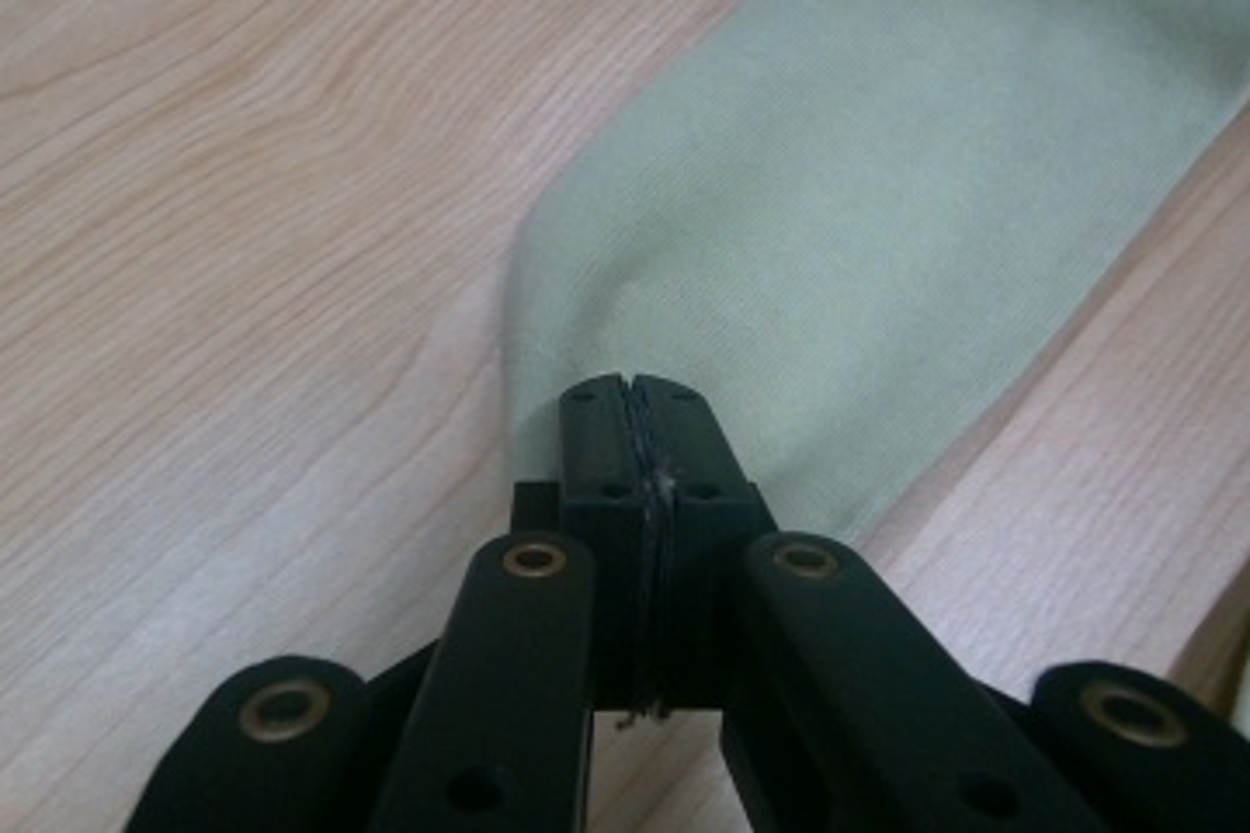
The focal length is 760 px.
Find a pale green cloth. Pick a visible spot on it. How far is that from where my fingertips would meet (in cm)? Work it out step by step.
Where the fingertips would meet: at (620, 467), depth ≈ 11.4 cm
Pale green cloth: at (838, 220), depth ≈ 10.8 cm
Ahead = object depth − fingertip depth = 10.8 − 11.4 = -0.6 cm
Right of the fingertips ≈ 3.1 cm
Down from the fingertips ≈ -3.6 cm
Total distance = √(ahead² + right² + down²) = √((-0.6)² + 3.1² + (-3.6)²) = 4.8 cm
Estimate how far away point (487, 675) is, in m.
0.056
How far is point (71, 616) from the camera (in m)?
0.109
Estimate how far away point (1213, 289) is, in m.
0.121
